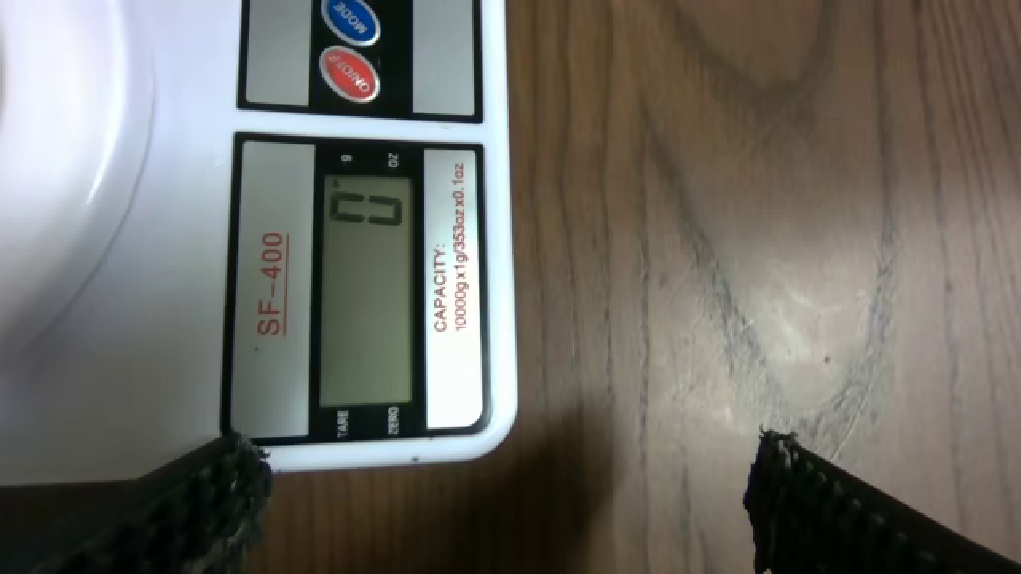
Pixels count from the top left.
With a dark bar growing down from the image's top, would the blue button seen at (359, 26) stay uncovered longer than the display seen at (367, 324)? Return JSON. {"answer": "no"}
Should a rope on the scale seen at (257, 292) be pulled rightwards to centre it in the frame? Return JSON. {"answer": "yes"}
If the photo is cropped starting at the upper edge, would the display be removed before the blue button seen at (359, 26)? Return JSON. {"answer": "no"}
